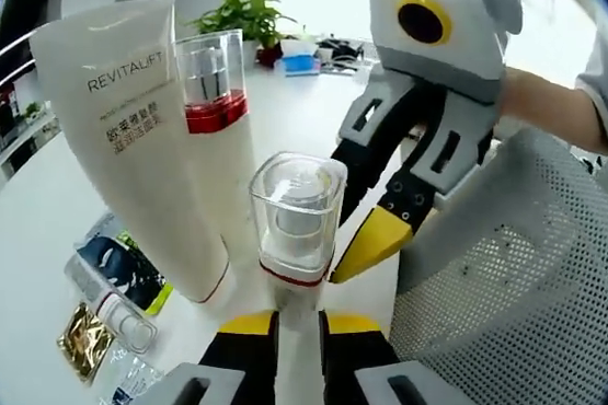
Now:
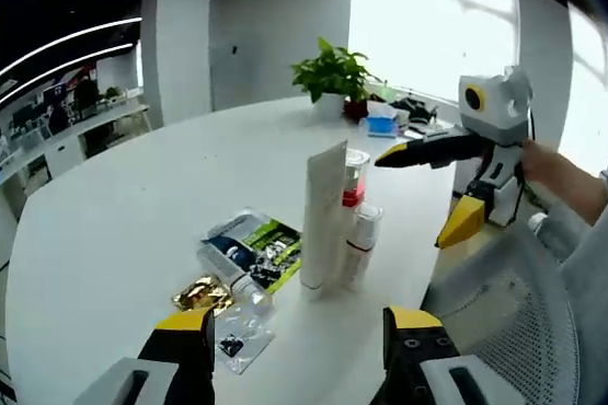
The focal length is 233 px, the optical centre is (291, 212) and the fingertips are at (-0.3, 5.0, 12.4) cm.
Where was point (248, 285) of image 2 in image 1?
[115, 309]
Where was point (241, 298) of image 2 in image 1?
[113, 330]
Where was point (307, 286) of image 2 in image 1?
[194, 300]
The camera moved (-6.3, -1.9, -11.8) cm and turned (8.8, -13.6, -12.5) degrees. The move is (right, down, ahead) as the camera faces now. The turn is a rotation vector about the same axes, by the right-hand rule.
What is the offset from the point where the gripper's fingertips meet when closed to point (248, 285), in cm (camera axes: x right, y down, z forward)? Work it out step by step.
In image 1: (115, 309)
Lens distortion: too large to triangulate
Depth by eye ≈ 25.9 cm
Right of the camera ≈ -5.1 cm
Down from the camera ≈ 8.5 cm
From the fingertips = (right, down, depth) − fingertips = (-5.1, 8.5, 25.9) − (-0.3, 5.0, 12.4) = (-4.8, 3.5, 13.5) cm
Between the fingers? no
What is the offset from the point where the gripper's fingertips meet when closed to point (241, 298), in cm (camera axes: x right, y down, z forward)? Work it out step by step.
In image 1: (113, 330)
Lens distortion: too large to triangulate
Depth by eye ≈ 25.4 cm
Right of the camera ≈ -5.9 cm
Down from the camera ≈ 10.0 cm
From the fingertips = (right, down, depth) − fingertips = (-5.9, 10.0, 25.4) − (-0.3, 5.0, 12.4) = (-5.6, 5.0, 13.0) cm
Between the fingers? no
